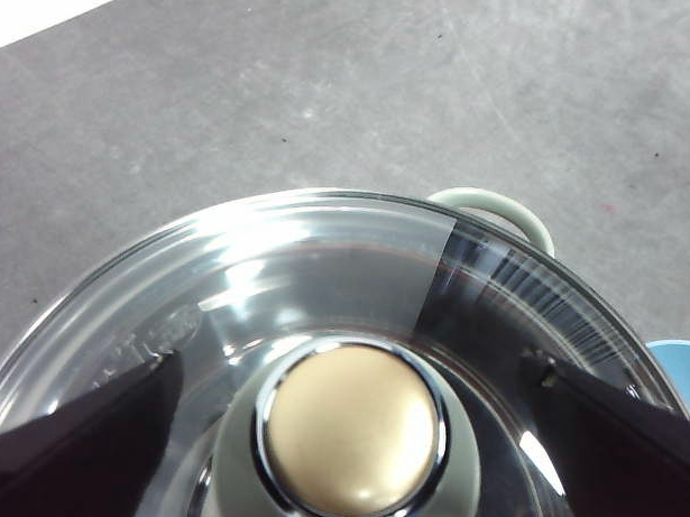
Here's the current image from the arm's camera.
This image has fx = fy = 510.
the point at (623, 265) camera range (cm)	37
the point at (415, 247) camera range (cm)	22
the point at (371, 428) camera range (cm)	12
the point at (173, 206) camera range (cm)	40
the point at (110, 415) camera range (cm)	10
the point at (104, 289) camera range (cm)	19
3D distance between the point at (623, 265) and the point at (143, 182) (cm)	37
